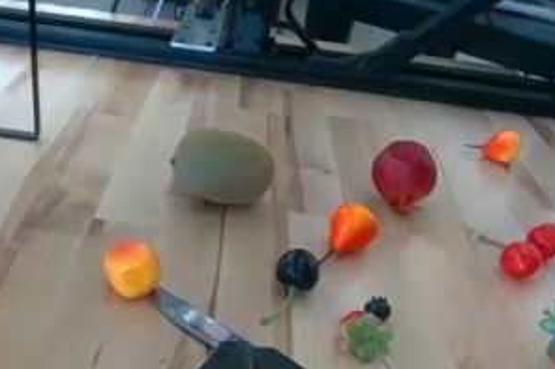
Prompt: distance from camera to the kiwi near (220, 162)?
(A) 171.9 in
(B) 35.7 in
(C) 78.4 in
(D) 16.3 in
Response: (D)

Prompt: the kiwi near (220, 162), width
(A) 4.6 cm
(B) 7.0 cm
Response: (B)

